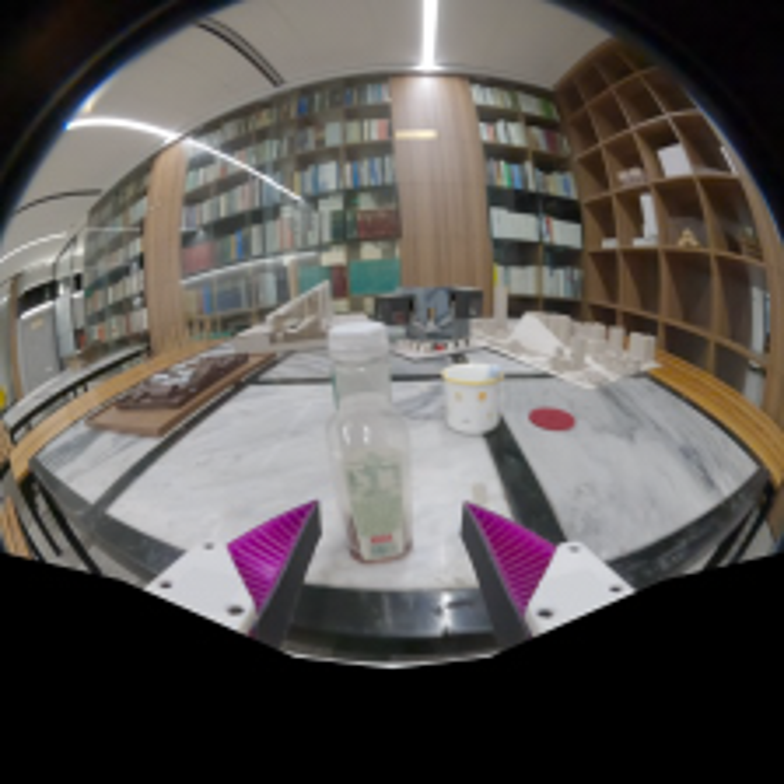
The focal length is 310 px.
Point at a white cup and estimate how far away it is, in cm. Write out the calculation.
Position in the image: (470, 397)
Edge pixels: (447, 396), (500, 401)
Size in the image = √((500 − 447)² + (401 − 396)²) = 53 px
Actual size ≈ 8.2 cm
Distance = focal length × actual size / size in the image = 310 × 8.2 / 53 = 48.0 cm
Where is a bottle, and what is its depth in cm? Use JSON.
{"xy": [365, 435], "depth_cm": 20.4}
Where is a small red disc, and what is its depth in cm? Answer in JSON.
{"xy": [551, 418], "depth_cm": 49.2}
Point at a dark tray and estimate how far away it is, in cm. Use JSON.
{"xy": [183, 386], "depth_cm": 62.4}
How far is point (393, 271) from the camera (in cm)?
241.8
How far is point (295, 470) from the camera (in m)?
0.396
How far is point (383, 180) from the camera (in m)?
2.132
